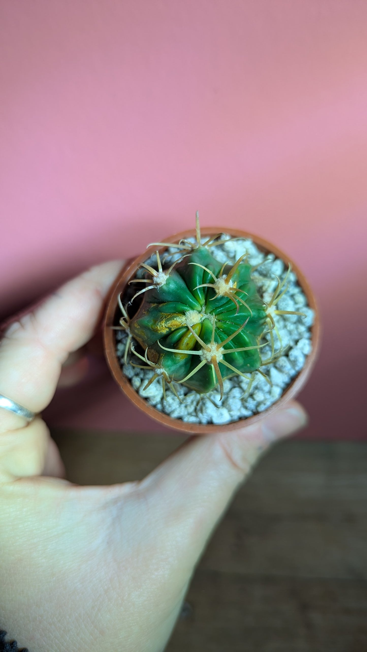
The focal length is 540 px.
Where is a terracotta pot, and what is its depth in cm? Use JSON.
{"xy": [115, 317], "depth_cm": 16.0}
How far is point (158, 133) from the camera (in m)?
0.149
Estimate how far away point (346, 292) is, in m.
0.188
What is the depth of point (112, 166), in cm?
15.4
